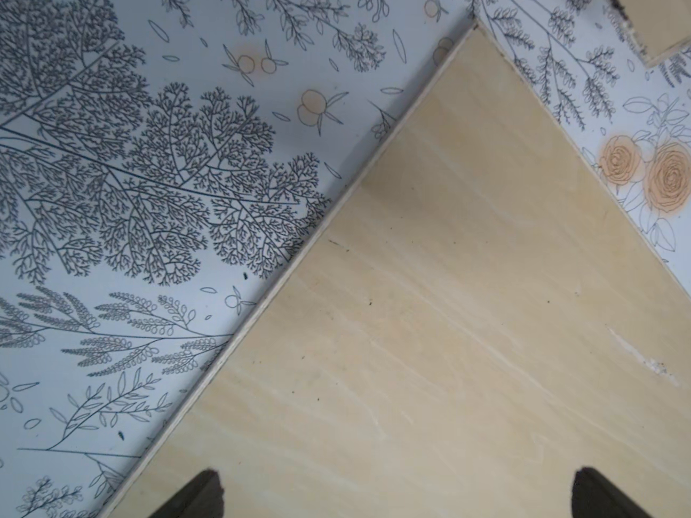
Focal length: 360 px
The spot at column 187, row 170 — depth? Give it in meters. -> 0.167
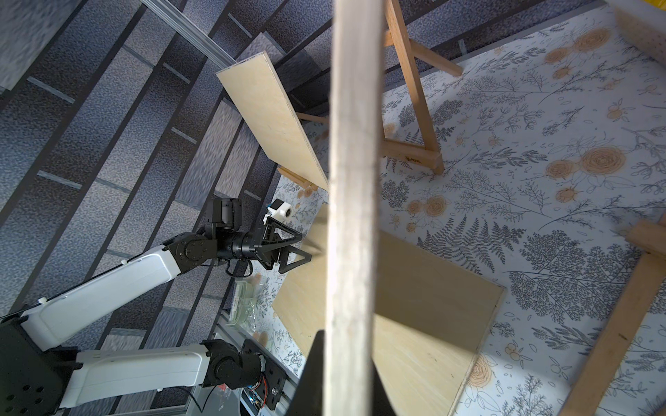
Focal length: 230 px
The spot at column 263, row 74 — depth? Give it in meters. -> 0.450
